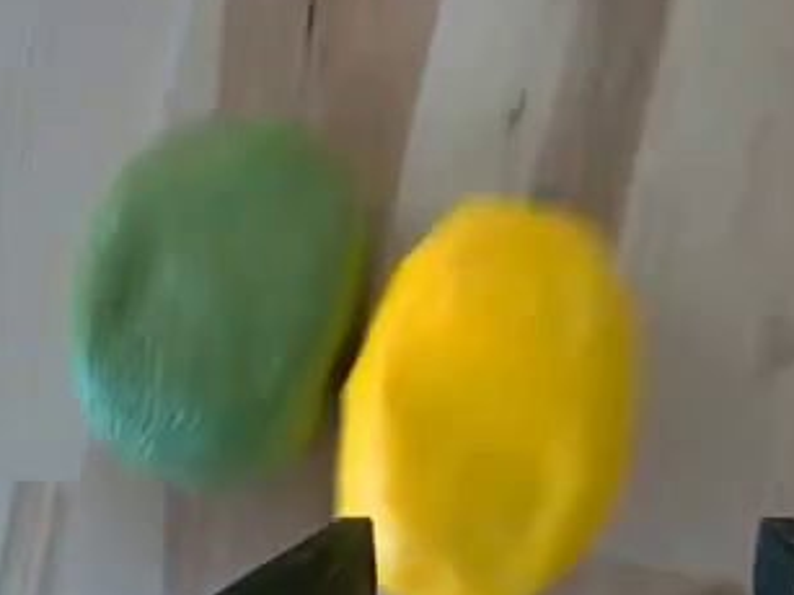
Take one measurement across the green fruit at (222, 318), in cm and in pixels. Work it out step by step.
Actual span ≈ 5.7 cm
Edge pixels: (222, 117), (222, 482)
Span in the image = 482 - 117 = 365 px
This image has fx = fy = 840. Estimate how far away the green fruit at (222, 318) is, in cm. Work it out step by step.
Distance from the camera = focal length × actual span / span in the image = 840 × 5.7 / 365 = 13.1 cm
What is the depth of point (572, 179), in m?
0.160
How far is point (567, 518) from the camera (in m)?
0.127
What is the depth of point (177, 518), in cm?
15.5
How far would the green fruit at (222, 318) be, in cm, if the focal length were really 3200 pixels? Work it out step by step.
Distance from the camera = focal length × actual span / span in the image = 3200 × 5.7 / 365 = 50.0 cm
